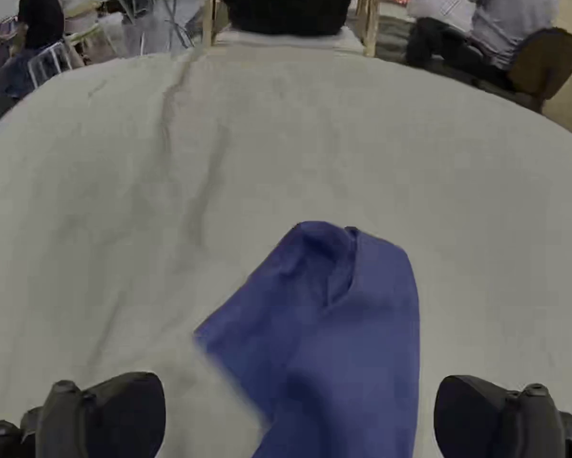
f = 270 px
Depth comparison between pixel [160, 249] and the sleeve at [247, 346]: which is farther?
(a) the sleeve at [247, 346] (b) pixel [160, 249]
b

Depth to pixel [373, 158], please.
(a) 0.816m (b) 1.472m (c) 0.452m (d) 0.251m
d

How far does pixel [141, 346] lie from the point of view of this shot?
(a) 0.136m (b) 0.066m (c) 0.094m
a

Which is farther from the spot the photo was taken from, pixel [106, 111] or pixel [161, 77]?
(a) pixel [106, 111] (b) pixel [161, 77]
b

